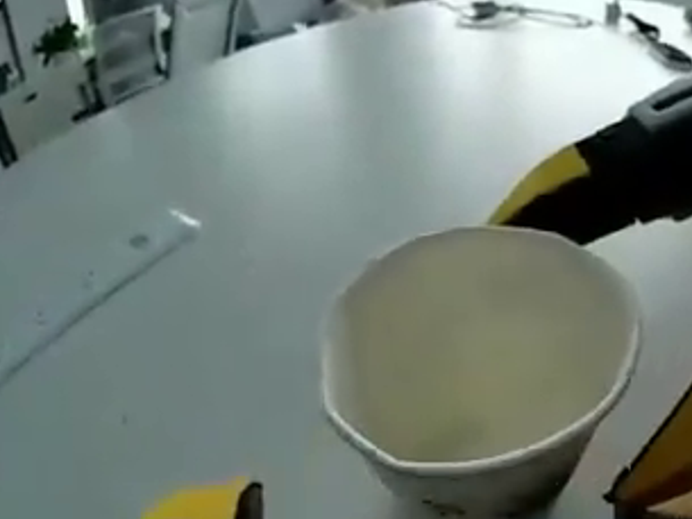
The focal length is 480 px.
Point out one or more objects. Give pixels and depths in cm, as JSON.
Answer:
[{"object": "white table", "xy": [218, 132], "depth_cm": 49.5}, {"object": "white paper cup", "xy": [479, 370], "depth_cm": 12.2}, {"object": "long white power strip", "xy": [37, 336], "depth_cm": 26.5}]

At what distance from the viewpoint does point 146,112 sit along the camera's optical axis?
26.14 inches

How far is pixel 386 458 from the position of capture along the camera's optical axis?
78 millimetres

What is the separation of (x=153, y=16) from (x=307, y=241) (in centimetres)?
307.3

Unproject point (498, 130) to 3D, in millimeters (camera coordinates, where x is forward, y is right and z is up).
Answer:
(376, 124, 109)

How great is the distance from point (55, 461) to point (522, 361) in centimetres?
20.9

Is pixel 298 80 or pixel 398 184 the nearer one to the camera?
pixel 398 184

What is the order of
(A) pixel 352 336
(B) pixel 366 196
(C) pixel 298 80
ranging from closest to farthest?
(A) pixel 352 336
(B) pixel 366 196
(C) pixel 298 80

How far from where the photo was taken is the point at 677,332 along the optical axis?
0.578 ft

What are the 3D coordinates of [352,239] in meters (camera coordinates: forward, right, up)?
(0.280, 0.004, 0.012)

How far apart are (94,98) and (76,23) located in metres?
0.62

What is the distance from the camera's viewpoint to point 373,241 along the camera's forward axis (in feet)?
0.90

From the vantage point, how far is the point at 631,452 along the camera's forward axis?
139 millimetres

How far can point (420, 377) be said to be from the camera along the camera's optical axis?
4.75 inches

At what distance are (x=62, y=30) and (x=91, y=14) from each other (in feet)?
9.43

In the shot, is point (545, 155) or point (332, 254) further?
point (545, 155)

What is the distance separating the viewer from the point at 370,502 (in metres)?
0.15

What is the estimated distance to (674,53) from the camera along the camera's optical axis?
0.54m
